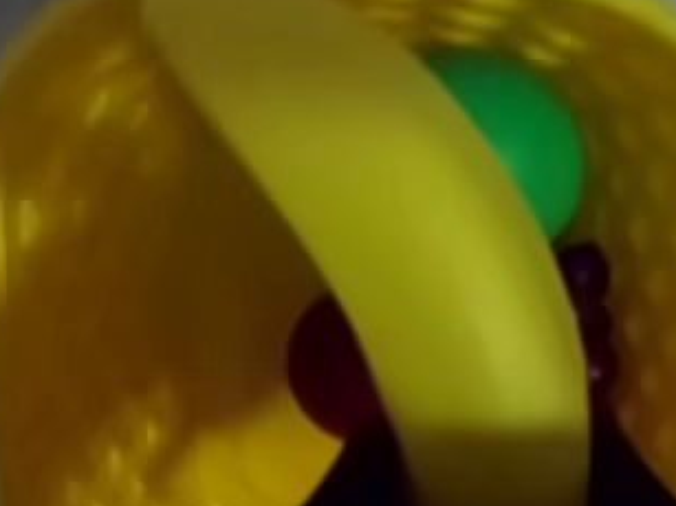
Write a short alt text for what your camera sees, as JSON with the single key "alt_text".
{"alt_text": "Blurry close-up of a banana above a green round object, a dark red round object and a dark purple bumpy one in a yellow basket"}
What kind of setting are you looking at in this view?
It's the inside of a yellow, woven-looking basket.
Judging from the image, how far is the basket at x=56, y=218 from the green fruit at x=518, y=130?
About 123 millimetres.
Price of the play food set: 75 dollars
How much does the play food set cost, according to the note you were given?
75 dollars
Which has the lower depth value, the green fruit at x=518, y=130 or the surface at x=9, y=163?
The surface at x=9, y=163.
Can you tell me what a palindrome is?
A palindrome is a word or phrase that reads the same forwards and backwards, such as "level".
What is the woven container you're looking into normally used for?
Holding or carrying things
